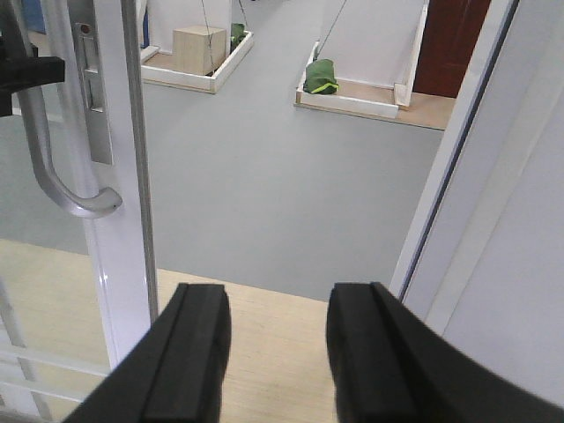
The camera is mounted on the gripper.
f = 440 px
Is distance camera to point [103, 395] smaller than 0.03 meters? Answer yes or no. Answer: no
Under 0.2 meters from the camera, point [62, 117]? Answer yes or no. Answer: no
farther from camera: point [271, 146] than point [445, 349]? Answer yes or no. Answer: yes
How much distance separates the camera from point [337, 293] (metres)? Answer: about 0.107 meters
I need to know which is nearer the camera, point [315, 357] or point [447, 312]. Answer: point [447, 312]
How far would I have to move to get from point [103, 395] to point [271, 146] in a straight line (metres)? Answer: about 2.195 meters
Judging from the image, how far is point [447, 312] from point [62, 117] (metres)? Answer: about 0.508 meters
